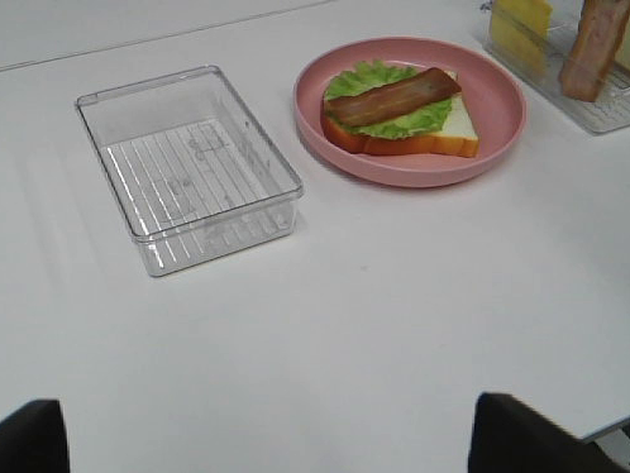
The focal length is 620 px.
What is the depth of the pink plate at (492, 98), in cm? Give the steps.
Actual size ≈ 20.3 cm
Edges: (296, 111), (525, 111)
Size in pixels = 525 - 296 = 229 px
Depth = focal length × actual size / size in pixels = 620 × 20.3 / 229 = 55.0 cm
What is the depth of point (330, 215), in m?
0.516
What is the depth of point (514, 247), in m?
0.491
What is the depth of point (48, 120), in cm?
60.1
